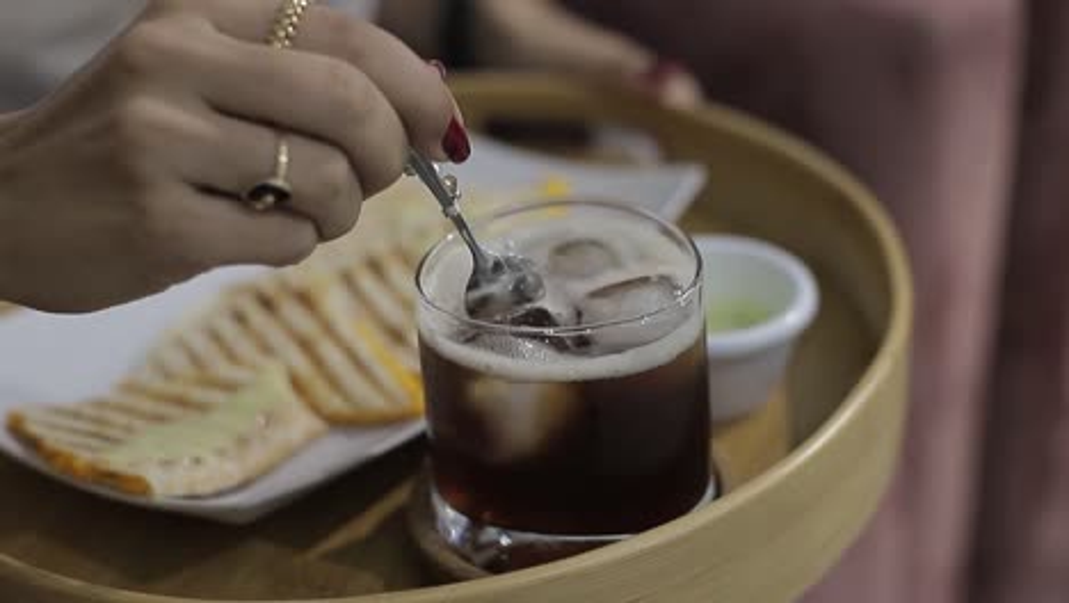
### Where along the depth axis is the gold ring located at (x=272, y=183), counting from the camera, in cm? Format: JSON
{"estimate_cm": 55.6}

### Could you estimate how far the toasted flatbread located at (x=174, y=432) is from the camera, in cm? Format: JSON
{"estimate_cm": 68.8}

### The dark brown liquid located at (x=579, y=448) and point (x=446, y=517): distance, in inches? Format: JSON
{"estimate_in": 2.2}

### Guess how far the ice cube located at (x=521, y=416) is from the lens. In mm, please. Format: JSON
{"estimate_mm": 611}

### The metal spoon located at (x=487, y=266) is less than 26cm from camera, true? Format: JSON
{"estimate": false}

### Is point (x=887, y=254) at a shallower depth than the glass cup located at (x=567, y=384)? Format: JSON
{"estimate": false}

